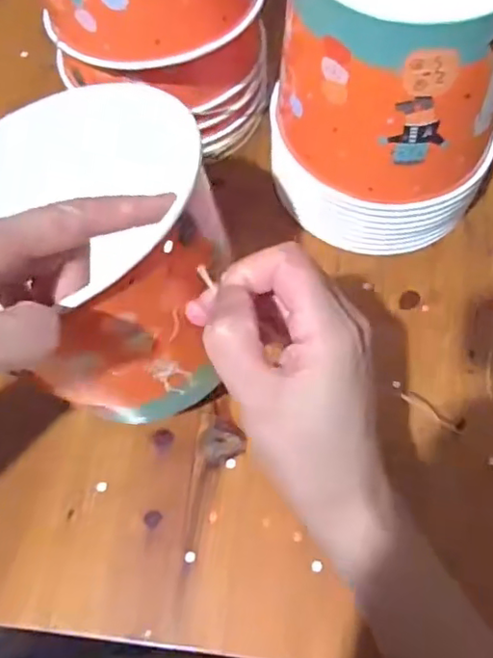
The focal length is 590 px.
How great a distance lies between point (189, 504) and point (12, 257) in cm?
21.2

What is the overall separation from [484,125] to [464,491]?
0.230 meters

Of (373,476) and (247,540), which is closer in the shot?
(373,476)

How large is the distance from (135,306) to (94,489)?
16.3cm

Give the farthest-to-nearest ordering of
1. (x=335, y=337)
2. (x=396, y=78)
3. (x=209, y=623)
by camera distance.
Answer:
(x=209, y=623), (x=396, y=78), (x=335, y=337)

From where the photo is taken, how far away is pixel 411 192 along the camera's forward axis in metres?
0.364

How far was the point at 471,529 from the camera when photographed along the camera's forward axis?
1.223 feet

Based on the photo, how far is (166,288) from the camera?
28.7cm

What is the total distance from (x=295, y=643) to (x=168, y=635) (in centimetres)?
7.1

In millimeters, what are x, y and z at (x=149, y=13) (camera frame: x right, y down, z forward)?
(-63, -202, 362)

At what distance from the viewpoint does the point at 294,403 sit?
0.251m

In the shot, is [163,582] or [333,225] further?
[333,225]

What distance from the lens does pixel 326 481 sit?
25.8 centimetres

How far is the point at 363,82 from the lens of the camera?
11.91 inches

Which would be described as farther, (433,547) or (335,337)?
(433,547)

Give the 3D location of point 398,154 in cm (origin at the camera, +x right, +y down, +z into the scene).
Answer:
(9.1, -10.5, 33.9)

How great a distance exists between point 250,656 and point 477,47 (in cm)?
35.2

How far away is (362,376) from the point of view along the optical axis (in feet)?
0.829

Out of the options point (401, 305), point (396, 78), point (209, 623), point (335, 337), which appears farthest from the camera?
point (401, 305)

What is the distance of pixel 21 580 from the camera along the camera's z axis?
384mm

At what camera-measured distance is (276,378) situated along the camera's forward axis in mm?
250

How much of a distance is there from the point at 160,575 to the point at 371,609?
124mm

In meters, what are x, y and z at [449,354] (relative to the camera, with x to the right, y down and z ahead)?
(0.143, 0.017, 0.410)
